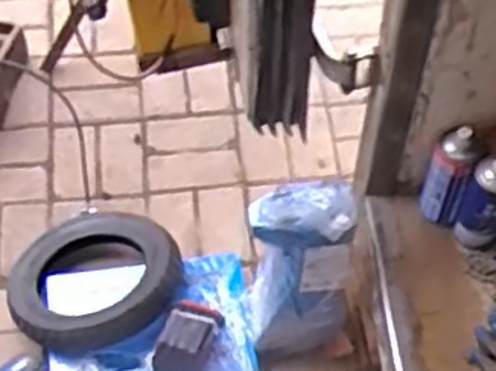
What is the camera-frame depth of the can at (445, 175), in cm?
125.1
